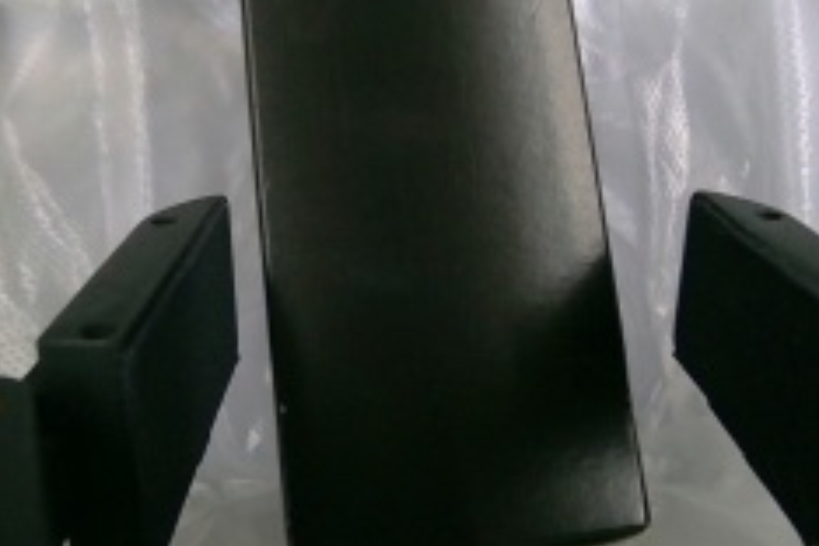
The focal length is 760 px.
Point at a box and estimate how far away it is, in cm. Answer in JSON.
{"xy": [425, 124], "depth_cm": 10.6}
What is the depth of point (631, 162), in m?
0.160
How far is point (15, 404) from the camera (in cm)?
6.2
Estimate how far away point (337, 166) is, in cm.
10.4
